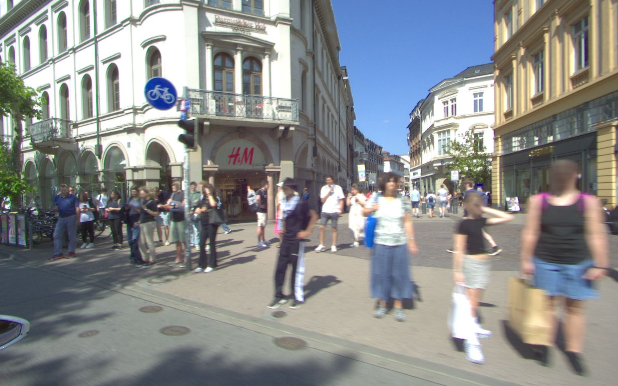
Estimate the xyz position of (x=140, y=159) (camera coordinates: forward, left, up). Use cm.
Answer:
(1470, 786, 179)

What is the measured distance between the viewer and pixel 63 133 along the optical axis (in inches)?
656

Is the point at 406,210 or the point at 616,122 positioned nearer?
the point at 406,210

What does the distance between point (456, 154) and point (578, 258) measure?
37134 millimetres

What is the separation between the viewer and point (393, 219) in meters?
3.72

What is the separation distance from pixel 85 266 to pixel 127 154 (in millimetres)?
9327

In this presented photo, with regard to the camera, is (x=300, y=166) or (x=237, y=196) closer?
(x=300, y=166)

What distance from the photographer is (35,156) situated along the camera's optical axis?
20419 millimetres

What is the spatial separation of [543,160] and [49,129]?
87.1 feet

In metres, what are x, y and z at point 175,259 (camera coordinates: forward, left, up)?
(7.34, 3.11, -1.34)

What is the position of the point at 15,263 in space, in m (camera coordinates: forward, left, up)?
(7.55, 7.02, -1.49)

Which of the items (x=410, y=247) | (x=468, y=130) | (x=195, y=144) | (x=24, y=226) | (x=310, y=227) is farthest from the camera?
(x=468, y=130)

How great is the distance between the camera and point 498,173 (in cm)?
2231

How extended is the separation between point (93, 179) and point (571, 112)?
25.8 meters

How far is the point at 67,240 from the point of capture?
9235 millimetres

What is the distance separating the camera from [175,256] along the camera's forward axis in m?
7.71

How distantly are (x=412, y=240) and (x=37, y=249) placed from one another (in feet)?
33.5

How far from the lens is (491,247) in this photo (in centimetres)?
298

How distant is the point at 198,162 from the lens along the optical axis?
1328 cm

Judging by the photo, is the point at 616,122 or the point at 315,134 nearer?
the point at 616,122

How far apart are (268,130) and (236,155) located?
6.12 feet

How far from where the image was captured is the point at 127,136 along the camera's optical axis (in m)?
15.0

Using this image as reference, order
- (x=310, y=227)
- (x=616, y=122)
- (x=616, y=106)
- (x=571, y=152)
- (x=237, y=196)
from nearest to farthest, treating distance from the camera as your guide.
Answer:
1. (x=310, y=227)
2. (x=616, y=122)
3. (x=616, y=106)
4. (x=571, y=152)
5. (x=237, y=196)
